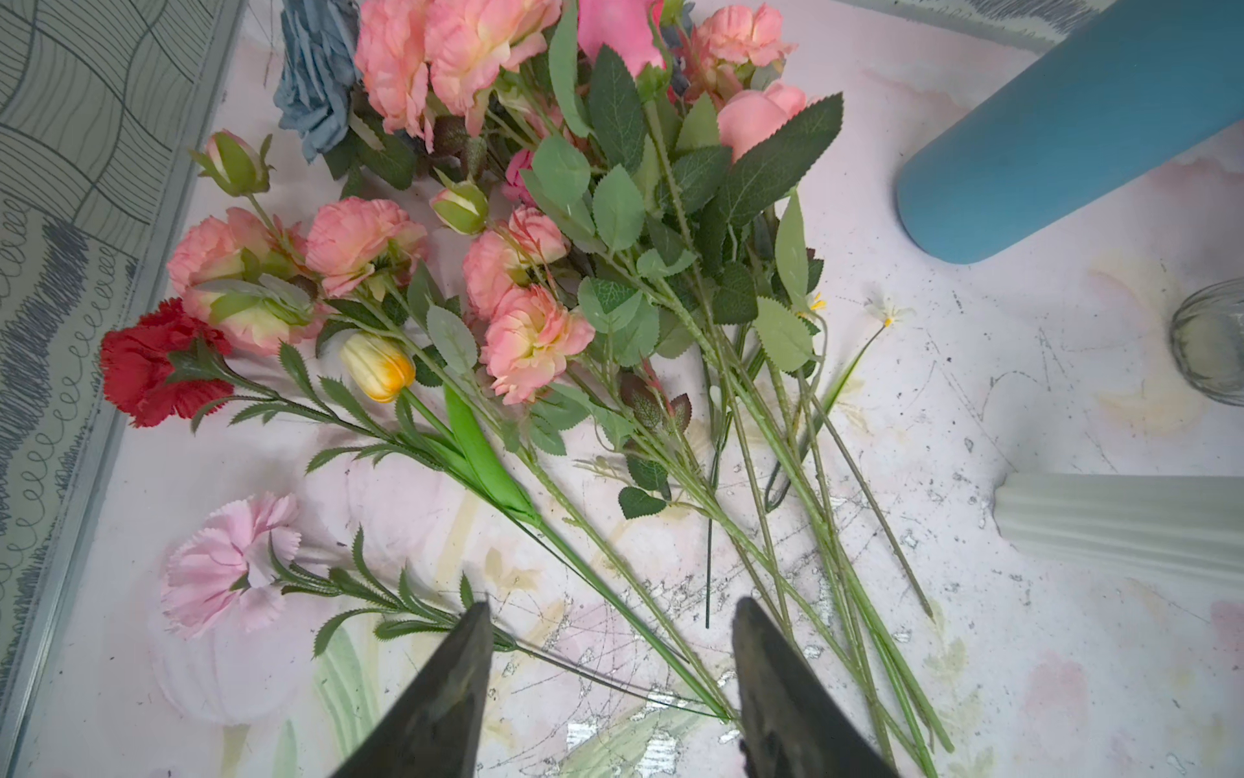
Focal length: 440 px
Q: distance from the yellow bud at <378, 363> to the red carnation at <136, 365>? [cm] A rough figure will do.
A: 11 centimeters
Q: Could a parallel gripper set to 2 centimeters close around the pale pink carnation at <538, 333>?
A: no
Q: Looking at the picture, what's the actual width of the yellow bud at <378, 363>? [cm] A rough figure will do.
A: 4 centimeters
Q: What depth does the camera see the red carnation at <136, 365> at? [cm] A rough figure will do.
A: 23 centimeters
